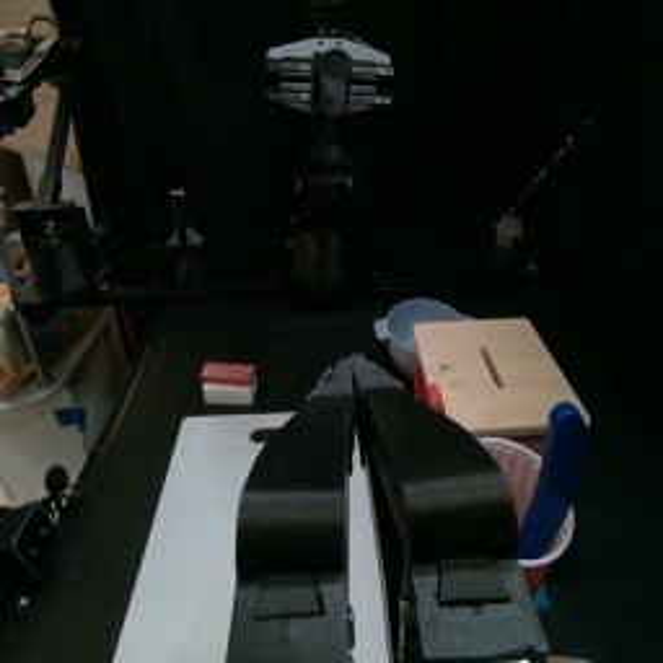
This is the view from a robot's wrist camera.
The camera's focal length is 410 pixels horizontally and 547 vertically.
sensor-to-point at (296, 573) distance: 0.071 m
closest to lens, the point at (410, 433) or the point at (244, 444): the point at (410, 433)
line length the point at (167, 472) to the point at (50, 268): 0.424 m
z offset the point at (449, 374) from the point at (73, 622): 0.113 m
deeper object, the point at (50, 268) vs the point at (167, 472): the point at (50, 268)
